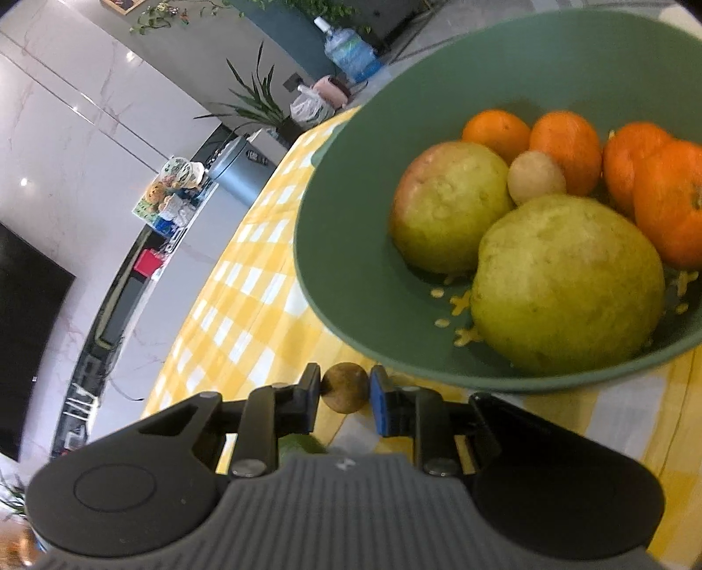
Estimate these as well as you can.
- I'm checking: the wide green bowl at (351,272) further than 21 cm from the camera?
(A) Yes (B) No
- (B) No
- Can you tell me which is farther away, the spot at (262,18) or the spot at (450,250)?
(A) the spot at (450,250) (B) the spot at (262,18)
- (B) the spot at (262,18)
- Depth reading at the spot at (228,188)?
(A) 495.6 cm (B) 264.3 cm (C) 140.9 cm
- (C) 140.9 cm
